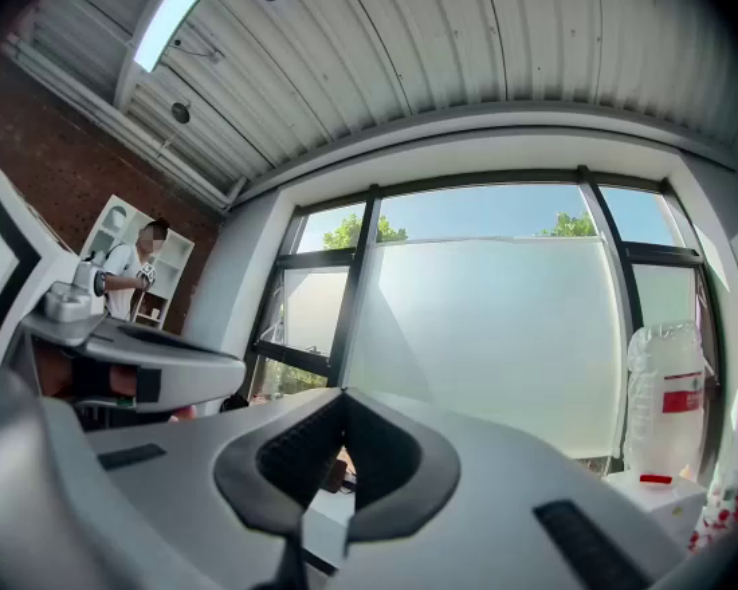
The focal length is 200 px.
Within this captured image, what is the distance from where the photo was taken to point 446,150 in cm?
117.9

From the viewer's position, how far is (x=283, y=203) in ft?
5.89

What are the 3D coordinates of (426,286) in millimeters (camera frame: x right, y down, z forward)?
(352, -53, 1231)

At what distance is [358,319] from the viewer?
4.330 feet

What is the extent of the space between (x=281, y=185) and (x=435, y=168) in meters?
1.48

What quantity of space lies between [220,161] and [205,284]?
4.581 ft

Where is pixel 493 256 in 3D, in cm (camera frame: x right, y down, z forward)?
(75.1, -22.6, 112.1)

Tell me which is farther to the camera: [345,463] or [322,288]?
[322,288]

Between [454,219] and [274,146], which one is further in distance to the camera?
[274,146]

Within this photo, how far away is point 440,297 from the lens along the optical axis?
117.3cm

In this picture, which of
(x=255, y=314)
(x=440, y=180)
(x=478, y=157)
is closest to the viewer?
(x=478, y=157)

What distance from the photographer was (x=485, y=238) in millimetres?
1180

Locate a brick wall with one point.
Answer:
[70, 170]

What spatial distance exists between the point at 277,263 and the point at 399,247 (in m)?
1.12

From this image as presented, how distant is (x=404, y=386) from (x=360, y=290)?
25.88 inches

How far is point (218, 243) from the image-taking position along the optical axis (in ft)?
6.64

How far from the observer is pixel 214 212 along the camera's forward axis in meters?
2.02

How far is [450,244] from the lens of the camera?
1.26 metres
